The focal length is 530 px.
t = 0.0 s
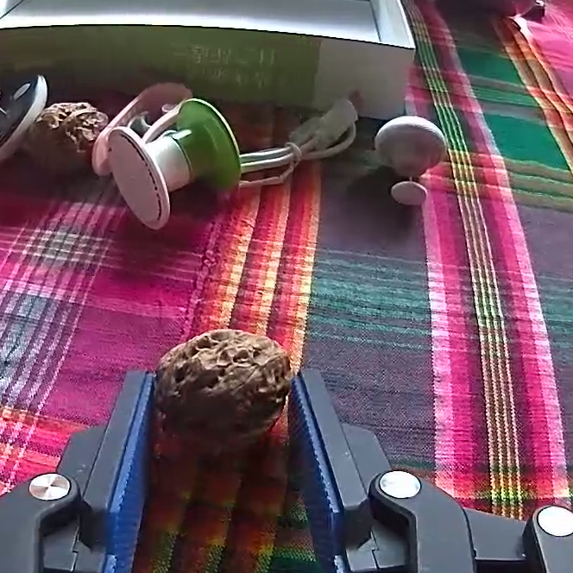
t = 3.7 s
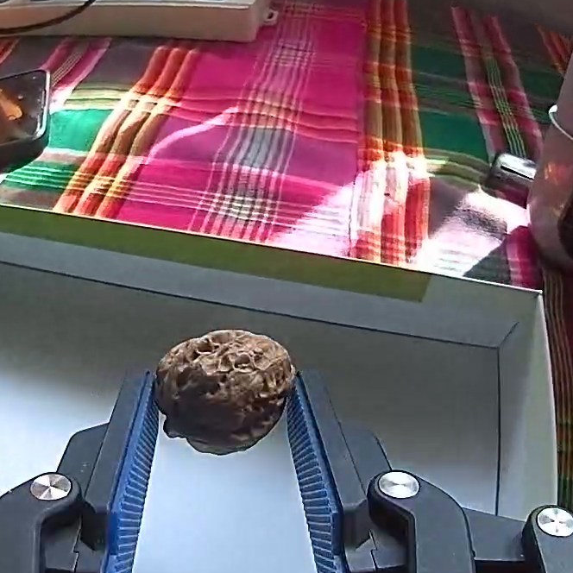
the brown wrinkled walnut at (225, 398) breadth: 3 centimetres
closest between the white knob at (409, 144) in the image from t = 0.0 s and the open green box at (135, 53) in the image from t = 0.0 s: the white knob
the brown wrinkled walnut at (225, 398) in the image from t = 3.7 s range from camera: 10 centimetres
